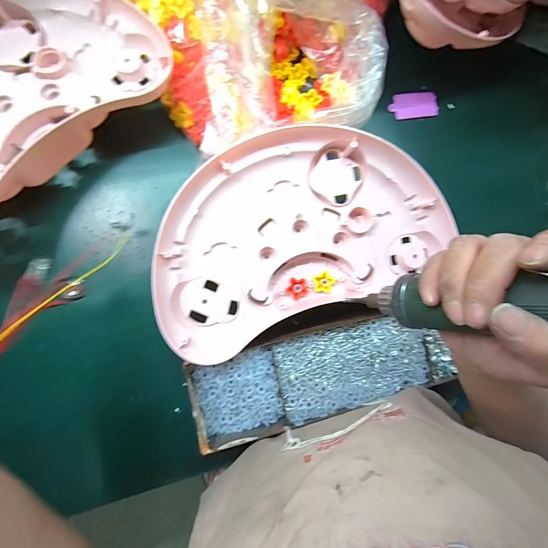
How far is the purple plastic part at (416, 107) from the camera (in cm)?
41.3
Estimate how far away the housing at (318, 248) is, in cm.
34.7
